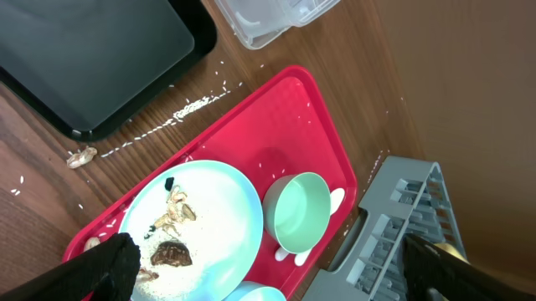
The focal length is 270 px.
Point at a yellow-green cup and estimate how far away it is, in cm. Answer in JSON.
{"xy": [296, 203], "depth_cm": 43.0}
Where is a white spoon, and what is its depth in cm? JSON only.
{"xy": [337, 193], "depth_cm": 49.8}
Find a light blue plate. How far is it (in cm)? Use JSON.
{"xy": [213, 182], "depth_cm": 34.0}
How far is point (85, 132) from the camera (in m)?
0.262
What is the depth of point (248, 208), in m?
0.368
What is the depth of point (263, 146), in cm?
39.8
